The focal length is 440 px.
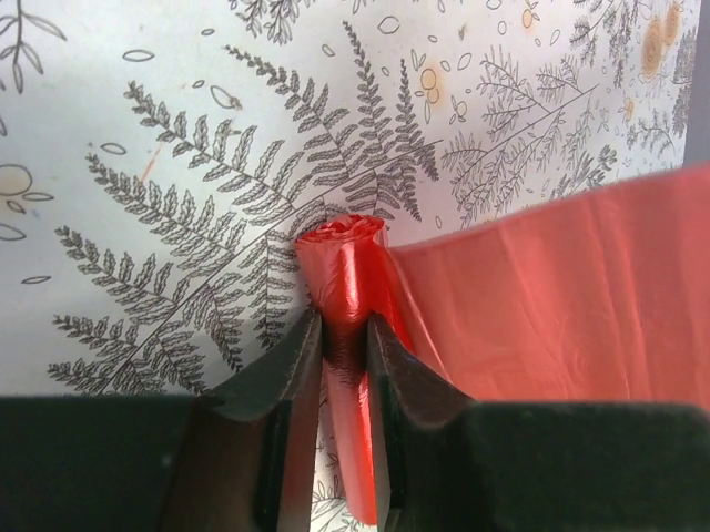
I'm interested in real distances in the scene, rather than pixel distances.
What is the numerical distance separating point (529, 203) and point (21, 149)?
0.707 feet

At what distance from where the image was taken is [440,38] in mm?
160

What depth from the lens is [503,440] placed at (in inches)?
1.25

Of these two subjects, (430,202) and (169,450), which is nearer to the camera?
(169,450)

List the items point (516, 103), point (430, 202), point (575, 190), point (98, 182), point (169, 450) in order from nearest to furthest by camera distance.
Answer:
1. point (169, 450)
2. point (98, 182)
3. point (430, 202)
4. point (516, 103)
5. point (575, 190)

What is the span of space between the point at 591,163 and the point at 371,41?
0.632 feet

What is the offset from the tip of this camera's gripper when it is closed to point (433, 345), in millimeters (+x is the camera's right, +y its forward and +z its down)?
(35, 19, 11)

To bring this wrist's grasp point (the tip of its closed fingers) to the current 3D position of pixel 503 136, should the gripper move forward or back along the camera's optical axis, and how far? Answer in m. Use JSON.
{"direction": "forward", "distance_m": 0.050}

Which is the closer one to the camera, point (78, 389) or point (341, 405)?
point (78, 389)

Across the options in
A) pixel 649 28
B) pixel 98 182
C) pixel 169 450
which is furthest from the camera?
pixel 649 28

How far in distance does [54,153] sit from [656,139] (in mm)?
395

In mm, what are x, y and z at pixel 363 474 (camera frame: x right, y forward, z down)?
(6, 157, 74)

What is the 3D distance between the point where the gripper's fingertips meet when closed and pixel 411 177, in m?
0.061

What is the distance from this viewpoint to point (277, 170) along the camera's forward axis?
128 mm

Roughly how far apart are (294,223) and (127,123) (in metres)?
0.053

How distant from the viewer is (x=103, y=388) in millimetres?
109

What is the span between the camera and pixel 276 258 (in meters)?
0.134

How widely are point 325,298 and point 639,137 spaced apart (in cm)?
29.9

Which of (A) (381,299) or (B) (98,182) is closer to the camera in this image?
(B) (98,182)

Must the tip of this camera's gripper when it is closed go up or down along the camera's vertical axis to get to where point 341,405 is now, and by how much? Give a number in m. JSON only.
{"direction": "down", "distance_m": 0.028}

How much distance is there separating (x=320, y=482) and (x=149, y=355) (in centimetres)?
9.0

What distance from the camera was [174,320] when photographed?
117 millimetres

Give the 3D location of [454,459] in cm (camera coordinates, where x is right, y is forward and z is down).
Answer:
(0.9, 3.5, 1.5)

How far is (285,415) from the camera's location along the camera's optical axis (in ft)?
0.212

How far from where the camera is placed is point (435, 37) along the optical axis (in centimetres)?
15.8

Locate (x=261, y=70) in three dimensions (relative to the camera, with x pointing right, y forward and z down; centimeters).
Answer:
(-2.3, 11.8, -5.5)

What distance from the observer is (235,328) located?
13.0cm
